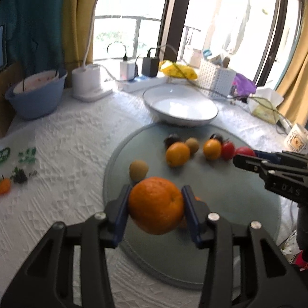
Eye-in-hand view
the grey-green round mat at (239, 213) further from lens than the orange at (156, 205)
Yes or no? yes
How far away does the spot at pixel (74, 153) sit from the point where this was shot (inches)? 8.2 in or so.
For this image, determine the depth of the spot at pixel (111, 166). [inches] 8.0 in from the camera.
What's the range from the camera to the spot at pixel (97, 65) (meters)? Roughly 0.334 m.
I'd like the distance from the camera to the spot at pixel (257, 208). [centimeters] Somewhere near 17.8 cm.
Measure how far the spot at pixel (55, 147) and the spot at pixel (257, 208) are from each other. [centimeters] approx 34.9 cm
